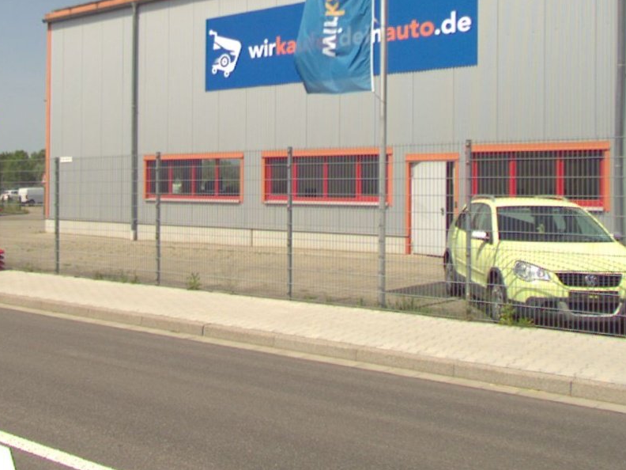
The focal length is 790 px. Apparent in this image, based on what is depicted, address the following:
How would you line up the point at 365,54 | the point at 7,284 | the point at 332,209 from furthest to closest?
the point at 332,209 > the point at 7,284 > the point at 365,54

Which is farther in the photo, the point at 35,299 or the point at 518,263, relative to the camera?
the point at 35,299

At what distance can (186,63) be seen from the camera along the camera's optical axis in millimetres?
22765

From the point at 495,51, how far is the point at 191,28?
9.06 m

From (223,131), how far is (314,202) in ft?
11.7

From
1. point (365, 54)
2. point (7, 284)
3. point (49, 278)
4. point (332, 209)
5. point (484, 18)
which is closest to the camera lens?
point (365, 54)

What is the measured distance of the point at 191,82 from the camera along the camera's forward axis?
2269cm

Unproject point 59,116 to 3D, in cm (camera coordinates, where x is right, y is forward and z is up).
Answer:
(-872, 2605, 392)

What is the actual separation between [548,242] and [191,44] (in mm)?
15231

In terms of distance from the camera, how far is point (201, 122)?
22568mm

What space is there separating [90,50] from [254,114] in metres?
7.32

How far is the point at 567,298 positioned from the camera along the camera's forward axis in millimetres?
9219

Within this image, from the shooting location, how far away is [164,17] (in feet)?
76.1

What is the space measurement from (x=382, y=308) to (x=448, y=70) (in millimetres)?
8875

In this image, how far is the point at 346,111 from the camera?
1998 cm

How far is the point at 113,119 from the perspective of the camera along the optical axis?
80.8 feet

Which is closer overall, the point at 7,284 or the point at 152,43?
the point at 7,284

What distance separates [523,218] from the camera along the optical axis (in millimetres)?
9199

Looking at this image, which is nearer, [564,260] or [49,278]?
[564,260]

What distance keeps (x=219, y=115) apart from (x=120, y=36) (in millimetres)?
4923

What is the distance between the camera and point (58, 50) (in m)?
25.9

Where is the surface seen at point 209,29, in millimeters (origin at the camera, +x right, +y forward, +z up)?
(-2965, 22190, 5729)

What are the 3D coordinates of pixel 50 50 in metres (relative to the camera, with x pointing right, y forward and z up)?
(-9.16, 26.21, 6.25)
